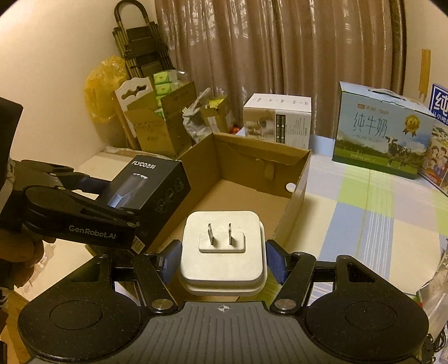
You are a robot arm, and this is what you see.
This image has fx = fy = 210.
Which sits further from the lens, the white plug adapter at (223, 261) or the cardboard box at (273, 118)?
the cardboard box
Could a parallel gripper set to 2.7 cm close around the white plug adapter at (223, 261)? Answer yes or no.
no
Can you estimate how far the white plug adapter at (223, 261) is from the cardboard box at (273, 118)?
18.2 in
